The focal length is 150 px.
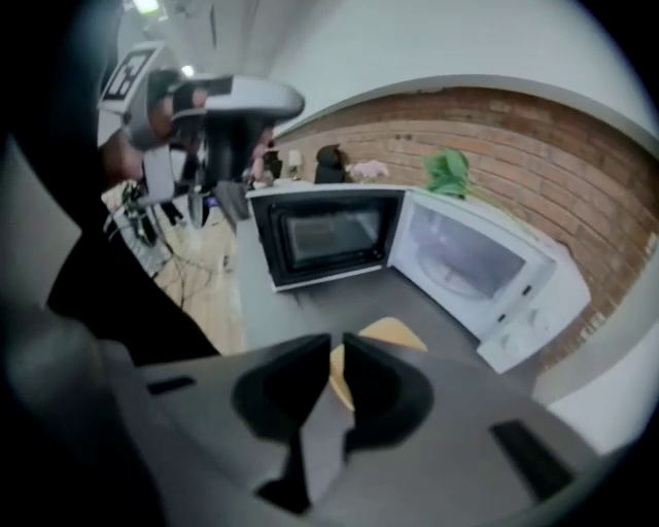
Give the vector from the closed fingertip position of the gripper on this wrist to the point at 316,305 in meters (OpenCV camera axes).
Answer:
(-0.031, 0.058, 0.257)

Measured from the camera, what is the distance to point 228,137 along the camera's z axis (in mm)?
106

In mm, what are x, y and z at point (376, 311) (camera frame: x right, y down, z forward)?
(105, 125, 353)

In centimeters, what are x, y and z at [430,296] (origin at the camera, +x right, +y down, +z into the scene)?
(27.1, 10.4, 38.0)

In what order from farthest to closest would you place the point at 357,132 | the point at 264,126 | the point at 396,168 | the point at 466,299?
the point at 357,132, the point at 396,168, the point at 466,299, the point at 264,126

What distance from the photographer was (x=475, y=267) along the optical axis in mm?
393

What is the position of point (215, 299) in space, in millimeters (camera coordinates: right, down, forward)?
(-1113, 380, 1255)

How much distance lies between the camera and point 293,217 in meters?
0.30

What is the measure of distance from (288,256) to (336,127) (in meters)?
1.24

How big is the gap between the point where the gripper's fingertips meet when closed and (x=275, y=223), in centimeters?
24.3

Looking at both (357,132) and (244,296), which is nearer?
(244,296)

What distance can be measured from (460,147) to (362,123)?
645mm

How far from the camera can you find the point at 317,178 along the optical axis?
1238 millimetres

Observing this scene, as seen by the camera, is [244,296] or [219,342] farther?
[219,342]

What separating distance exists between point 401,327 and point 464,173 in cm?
35.5

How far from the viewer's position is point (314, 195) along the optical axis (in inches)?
11.01

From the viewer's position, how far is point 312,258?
15.37 inches

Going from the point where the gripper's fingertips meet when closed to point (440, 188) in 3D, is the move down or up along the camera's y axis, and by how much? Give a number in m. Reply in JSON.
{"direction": "up", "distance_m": 0.210}

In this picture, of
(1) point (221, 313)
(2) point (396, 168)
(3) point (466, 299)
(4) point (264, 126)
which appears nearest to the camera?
(4) point (264, 126)

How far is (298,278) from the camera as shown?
15.53 inches

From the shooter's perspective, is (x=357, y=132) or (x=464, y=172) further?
(x=357, y=132)

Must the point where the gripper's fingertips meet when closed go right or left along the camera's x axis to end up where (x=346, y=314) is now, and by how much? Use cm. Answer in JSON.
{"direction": "right", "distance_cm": 4.0}

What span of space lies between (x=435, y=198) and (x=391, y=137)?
0.64m

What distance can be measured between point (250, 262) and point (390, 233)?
44.4cm

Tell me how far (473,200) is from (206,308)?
1.83 meters

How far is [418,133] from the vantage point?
21.23 inches

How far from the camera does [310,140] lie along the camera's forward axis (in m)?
1.43
